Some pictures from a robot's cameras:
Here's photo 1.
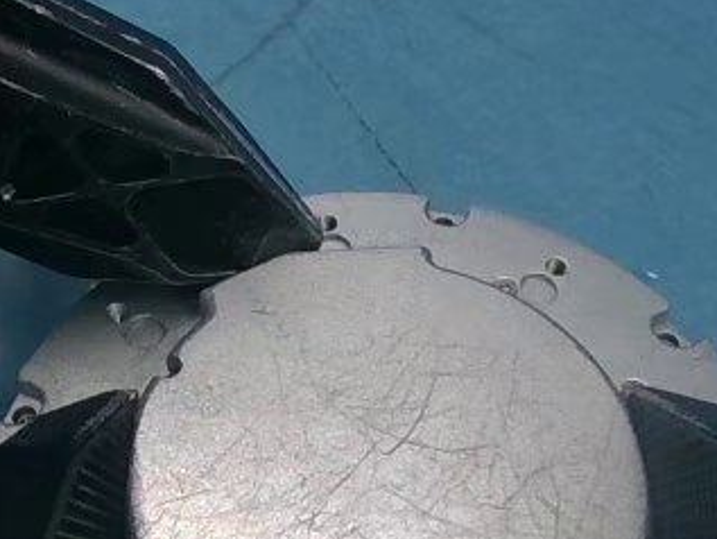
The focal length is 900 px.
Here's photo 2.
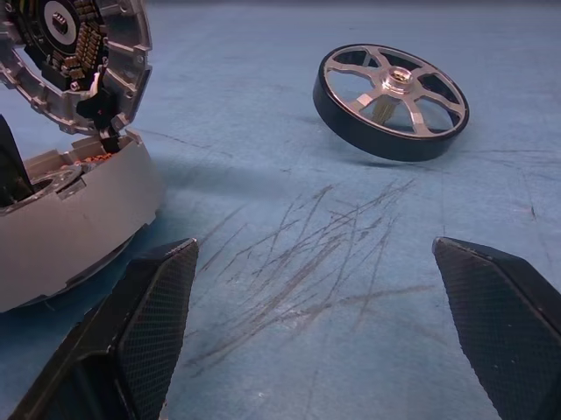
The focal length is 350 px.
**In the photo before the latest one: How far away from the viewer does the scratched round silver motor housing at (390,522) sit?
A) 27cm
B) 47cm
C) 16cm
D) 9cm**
D

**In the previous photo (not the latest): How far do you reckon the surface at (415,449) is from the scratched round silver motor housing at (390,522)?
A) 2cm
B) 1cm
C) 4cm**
B

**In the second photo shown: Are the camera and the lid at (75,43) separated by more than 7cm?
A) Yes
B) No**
A

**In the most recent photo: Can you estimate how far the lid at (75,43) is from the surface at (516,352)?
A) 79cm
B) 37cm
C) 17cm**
C

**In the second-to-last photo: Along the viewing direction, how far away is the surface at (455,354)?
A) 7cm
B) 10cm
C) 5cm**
B

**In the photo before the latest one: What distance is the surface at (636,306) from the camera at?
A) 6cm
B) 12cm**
B

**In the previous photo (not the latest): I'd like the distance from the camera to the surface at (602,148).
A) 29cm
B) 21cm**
B

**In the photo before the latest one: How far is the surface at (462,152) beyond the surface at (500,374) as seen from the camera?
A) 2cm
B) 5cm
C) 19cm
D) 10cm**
D

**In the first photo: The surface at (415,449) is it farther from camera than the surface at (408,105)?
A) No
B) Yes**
A

